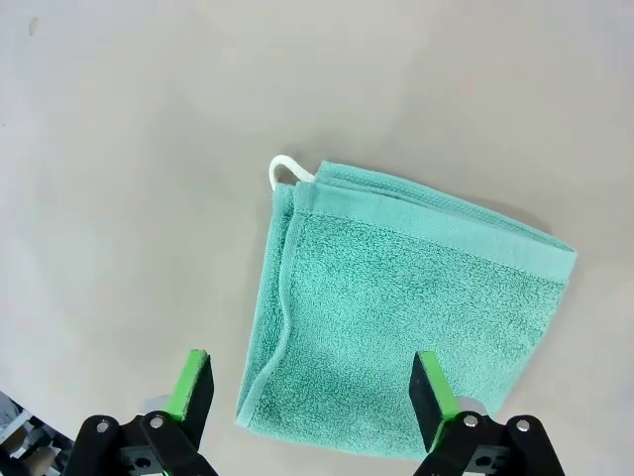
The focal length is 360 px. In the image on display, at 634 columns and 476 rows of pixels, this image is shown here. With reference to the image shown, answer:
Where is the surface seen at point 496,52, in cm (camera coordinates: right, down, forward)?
(10.2, -11.1, 16.7)

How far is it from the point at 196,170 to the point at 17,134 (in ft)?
0.720

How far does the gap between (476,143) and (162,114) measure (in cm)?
19.9

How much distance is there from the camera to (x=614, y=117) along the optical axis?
0.160 meters

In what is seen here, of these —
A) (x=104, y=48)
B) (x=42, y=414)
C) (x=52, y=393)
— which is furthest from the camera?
(x=42, y=414)

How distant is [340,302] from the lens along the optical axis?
0.209 meters

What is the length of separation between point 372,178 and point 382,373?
4.72 inches

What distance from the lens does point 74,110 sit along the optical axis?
225mm

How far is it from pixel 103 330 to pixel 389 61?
31.6 cm

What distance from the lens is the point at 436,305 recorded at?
0.200m

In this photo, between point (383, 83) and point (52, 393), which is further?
point (52, 393)

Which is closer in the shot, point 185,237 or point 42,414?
point 185,237

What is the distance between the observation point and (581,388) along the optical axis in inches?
8.46

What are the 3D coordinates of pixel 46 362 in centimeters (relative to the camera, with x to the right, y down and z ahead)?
(-32.9, 14.1, 32.6)

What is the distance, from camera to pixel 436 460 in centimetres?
7.2

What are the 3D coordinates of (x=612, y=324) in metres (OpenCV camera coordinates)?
(0.218, 0.059, 0.197)

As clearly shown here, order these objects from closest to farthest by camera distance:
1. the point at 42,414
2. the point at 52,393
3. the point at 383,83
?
the point at 383,83, the point at 52,393, the point at 42,414

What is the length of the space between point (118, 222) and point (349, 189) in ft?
0.587

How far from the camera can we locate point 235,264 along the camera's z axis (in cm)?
23.5

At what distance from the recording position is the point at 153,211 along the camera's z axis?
236 mm

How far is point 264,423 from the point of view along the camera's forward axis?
200 millimetres

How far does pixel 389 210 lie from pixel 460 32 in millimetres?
113

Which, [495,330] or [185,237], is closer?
[495,330]
